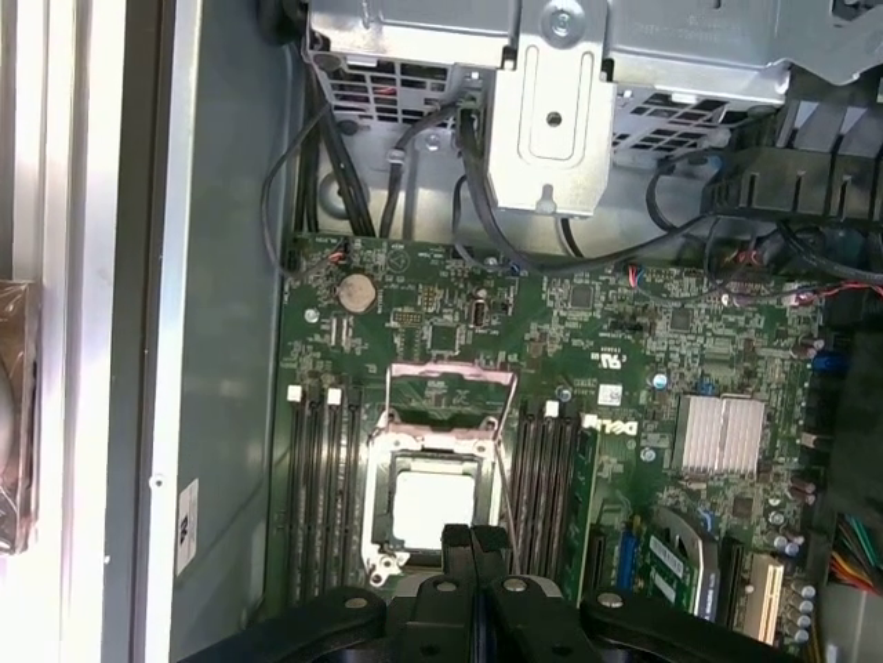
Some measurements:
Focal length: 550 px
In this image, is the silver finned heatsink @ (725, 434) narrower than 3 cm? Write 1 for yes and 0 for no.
0

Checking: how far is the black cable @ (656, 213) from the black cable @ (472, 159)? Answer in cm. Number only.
12.1

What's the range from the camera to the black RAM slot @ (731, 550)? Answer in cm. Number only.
31.9

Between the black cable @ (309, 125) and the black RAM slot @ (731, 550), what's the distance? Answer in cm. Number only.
33.5

